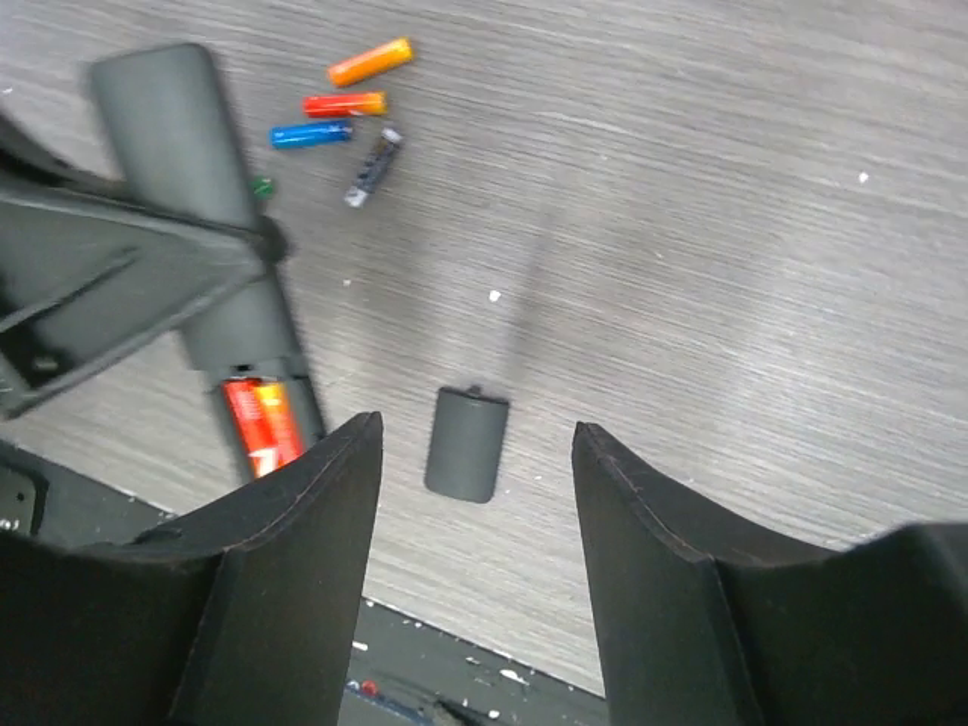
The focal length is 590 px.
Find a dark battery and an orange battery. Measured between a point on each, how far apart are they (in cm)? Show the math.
Dark battery: pixel (374, 170), depth ≈ 29.4 cm
Orange battery: pixel (390, 53), depth ≈ 28.1 cm
Offset across the image ≈ 5.3 cm
Depth offset = 29.4 - 28.1 = 1.3 cm
Total distance = √(offset across the image² + depth offset²) = √(5.3² + 1.3²) = 5.5 cm
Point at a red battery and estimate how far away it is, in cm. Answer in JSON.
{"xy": [250, 416], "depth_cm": 20.0}
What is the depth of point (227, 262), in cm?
17.5
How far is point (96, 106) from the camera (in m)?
0.168
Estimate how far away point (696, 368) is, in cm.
28.3
